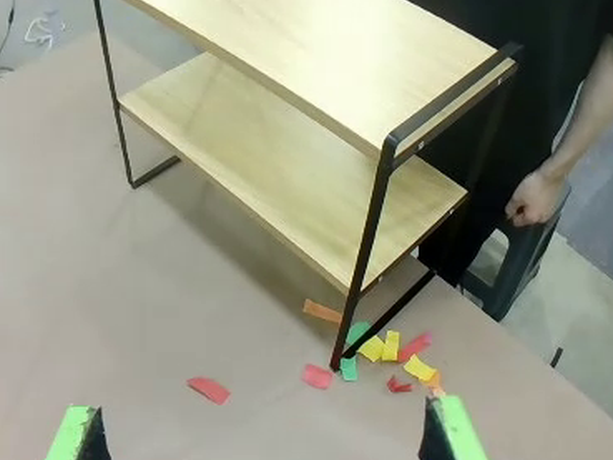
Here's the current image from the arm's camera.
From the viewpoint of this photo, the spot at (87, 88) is 97.6 cm away.
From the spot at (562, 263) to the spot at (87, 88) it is 160.0 cm.
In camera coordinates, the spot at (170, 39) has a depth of 255.4 cm.
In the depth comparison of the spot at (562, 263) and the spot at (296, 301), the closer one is the spot at (296, 301).
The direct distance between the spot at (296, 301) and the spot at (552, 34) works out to 48.3 cm.
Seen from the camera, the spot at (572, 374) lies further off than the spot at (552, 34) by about 92.7 cm.
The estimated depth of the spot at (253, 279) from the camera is 76.4 cm.
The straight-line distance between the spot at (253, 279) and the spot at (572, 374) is 128.7 cm.
